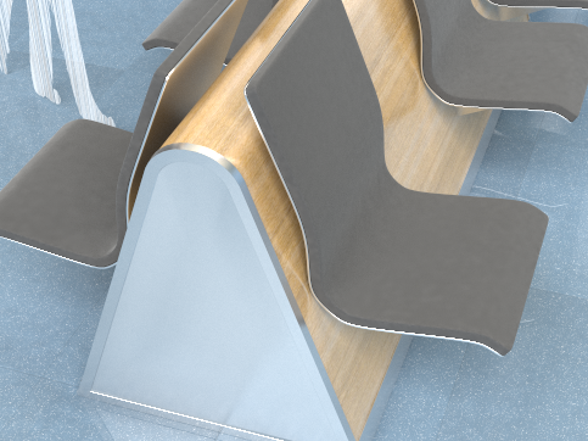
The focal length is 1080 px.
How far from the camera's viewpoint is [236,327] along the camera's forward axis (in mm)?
2321

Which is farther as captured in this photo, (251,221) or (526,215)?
(526,215)

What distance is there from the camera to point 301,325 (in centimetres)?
225

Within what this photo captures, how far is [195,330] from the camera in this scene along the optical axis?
2.37 metres

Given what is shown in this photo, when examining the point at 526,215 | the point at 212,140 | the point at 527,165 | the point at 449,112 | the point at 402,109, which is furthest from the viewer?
the point at 527,165

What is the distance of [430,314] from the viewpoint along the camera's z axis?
227cm

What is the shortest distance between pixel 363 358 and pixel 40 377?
0.82 meters

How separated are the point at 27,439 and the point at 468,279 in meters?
1.10

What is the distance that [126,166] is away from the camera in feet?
7.45

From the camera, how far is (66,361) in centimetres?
274

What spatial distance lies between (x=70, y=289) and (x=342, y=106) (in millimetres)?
1033

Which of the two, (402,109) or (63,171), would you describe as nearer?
(63,171)

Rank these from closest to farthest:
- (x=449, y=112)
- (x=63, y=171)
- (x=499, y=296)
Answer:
1. (x=499, y=296)
2. (x=63, y=171)
3. (x=449, y=112)

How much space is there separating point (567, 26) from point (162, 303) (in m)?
1.65

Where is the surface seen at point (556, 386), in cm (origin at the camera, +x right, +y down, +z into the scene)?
(65, 41, 265)

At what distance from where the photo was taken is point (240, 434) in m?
2.52

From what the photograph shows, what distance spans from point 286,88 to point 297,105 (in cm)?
5

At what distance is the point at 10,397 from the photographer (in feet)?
8.66

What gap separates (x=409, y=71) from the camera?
9.69 ft

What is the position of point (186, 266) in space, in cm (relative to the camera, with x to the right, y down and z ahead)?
(-22, 10, 226)

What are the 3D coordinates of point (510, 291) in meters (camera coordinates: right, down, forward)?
(0.47, 0.15, 2.33)

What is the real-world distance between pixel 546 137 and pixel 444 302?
1433 millimetres
